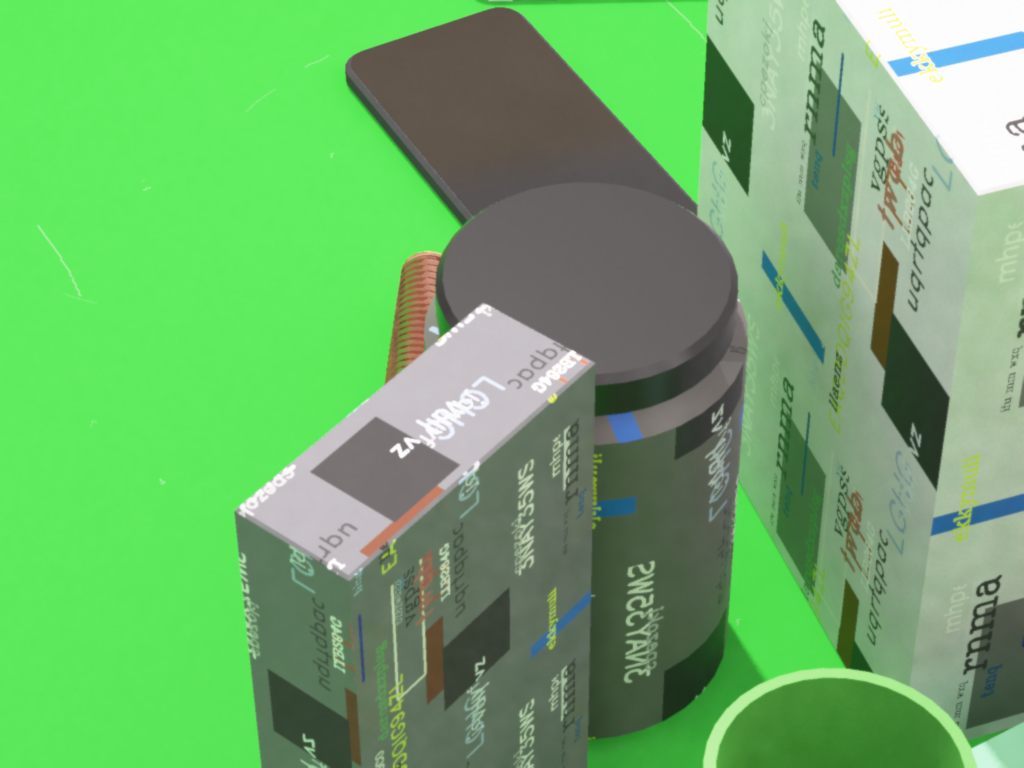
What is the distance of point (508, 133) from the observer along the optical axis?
1.01 meters

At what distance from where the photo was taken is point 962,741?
68.8cm

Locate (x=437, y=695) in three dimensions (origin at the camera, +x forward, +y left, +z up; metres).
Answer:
(0.704, 0.018, -0.077)

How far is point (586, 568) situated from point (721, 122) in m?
0.16

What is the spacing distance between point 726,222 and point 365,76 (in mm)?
229

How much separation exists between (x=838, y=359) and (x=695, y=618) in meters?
0.08

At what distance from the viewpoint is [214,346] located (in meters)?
0.94

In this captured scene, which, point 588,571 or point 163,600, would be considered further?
point 163,600

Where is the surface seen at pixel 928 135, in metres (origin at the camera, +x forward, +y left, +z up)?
(0.689, -0.101, 0.060)

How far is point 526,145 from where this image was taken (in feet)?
3.30

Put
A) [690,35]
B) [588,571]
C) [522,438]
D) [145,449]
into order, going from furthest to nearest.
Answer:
[690,35]
[145,449]
[588,571]
[522,438]

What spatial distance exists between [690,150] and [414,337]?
159 millimetres

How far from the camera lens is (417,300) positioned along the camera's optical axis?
0.92 meters

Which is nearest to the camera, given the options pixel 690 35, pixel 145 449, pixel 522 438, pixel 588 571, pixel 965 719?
pixel 522 438

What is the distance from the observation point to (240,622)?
856mm

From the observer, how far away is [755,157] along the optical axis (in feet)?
2.66

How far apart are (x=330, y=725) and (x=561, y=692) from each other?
0.316 feet

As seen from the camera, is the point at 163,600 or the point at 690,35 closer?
the point at 163,600

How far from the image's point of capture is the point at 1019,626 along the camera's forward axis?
79.1 cm

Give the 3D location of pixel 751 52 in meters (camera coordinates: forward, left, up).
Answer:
(0.793, -0.067, 0.092)

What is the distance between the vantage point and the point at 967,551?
76.0cm

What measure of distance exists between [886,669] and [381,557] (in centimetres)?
21.3

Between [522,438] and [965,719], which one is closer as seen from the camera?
[522,438]
